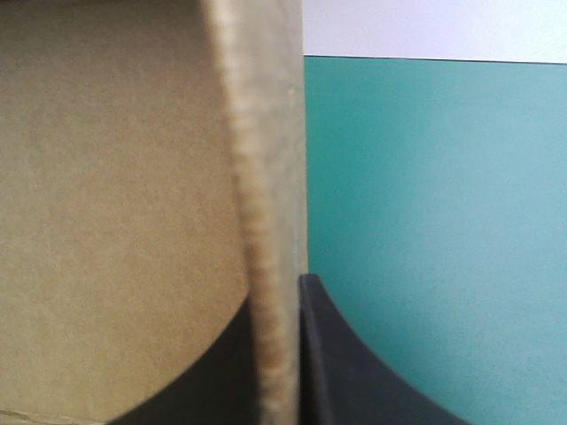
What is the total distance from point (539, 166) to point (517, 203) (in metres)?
0.038

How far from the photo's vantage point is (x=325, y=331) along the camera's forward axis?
89mm

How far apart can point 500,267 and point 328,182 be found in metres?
0.167

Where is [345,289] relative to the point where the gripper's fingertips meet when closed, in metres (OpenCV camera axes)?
(0.054, 0.054, 0.264)

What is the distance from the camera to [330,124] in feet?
1.501

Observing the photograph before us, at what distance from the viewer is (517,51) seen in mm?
412

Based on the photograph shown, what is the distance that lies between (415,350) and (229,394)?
1.051 ft

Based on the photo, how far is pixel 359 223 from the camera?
40.5 centimetres

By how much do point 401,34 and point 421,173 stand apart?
162mm

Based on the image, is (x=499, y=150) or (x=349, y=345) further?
(x=499, y=150)

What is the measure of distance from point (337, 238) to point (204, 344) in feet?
0.775

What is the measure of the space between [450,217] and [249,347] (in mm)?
333

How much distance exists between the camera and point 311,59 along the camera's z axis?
49.7 centimetres

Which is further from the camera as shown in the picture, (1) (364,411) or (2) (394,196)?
(2) (394,196)

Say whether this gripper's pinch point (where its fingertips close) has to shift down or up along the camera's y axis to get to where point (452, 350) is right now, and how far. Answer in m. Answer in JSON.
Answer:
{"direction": "down", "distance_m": 0.090}

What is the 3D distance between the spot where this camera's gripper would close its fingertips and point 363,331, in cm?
26.8

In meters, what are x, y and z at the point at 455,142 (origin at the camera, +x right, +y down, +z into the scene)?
(0.159, -0.046, 0.404)

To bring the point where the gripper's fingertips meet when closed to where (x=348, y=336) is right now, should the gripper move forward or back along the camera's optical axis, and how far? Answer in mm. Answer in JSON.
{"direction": "back", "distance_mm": 35}

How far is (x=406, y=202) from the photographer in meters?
0.398

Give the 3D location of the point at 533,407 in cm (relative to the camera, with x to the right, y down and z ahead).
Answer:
(17.6, 15.2, 30.9)

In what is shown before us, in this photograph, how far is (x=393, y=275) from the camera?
0.377m

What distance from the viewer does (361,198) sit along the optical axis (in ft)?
1.357

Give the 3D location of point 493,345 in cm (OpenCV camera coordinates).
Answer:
(15.8, 11.6, 33.3)

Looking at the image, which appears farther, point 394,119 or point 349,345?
point 394,119

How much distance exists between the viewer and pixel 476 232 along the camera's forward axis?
0.367 metres
